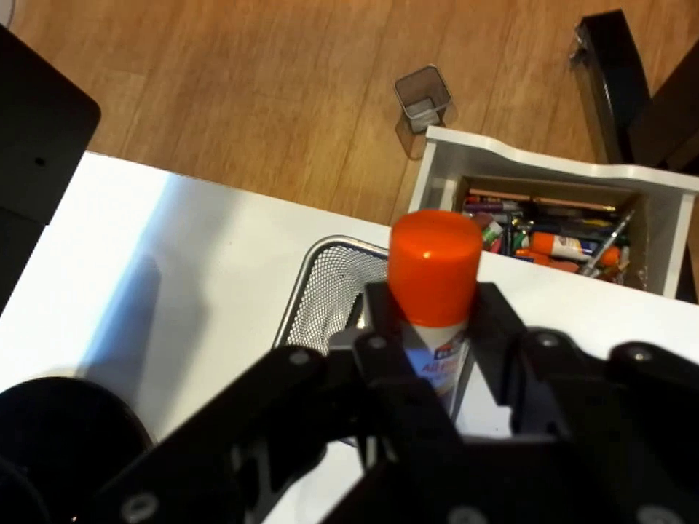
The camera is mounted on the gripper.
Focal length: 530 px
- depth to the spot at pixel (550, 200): 72 cm
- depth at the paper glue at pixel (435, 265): 15 cm
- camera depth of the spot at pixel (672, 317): 36 cm
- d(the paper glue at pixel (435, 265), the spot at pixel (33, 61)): 23 cm
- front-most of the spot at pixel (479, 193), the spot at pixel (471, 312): the spot at pixel (471, 312)
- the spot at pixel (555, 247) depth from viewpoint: 71 cm
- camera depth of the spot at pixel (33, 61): 26 cm
